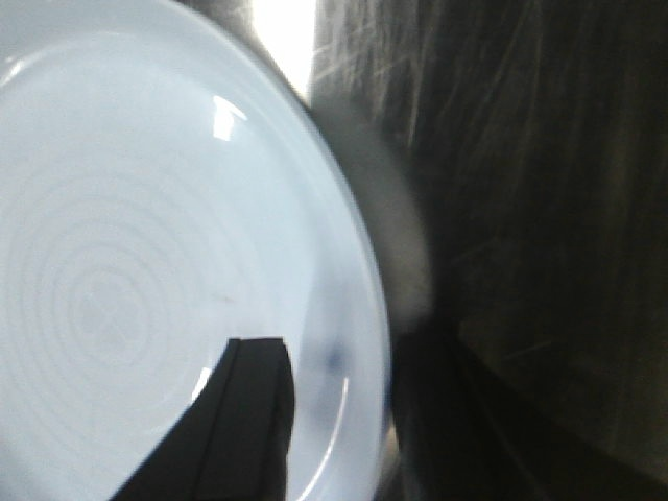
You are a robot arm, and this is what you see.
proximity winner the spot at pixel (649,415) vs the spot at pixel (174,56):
the spot at pixel (649,415)
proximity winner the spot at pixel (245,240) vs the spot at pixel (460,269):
the spot at pixel (460,269)
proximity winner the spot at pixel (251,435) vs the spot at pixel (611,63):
the spot at pixel (251,435)
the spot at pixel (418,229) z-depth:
0.13 meters
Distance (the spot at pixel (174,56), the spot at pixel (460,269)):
0.10 meters
